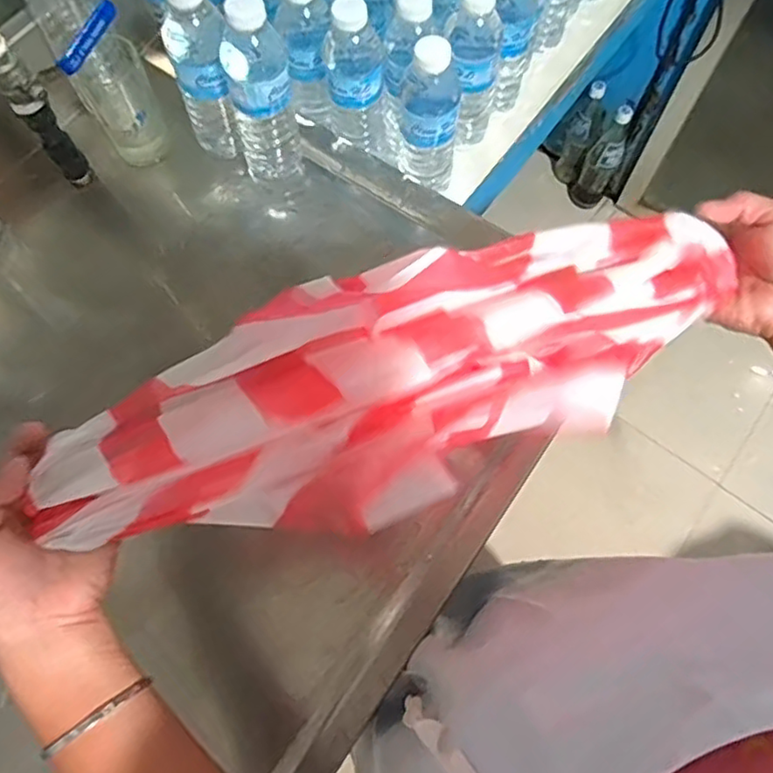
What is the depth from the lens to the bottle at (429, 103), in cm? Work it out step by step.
Opposite edges: (437, 34), (420, 184)
Real size across the view: about 14.6 cm
Size in the image = sqrt((437 - 420)^2 + (184 - 34)^2) = 151 px
Focal length: about 620 px
Distance = focal length * real size / size in the image = 620 * 14.6 / 151 = 59.9 cm
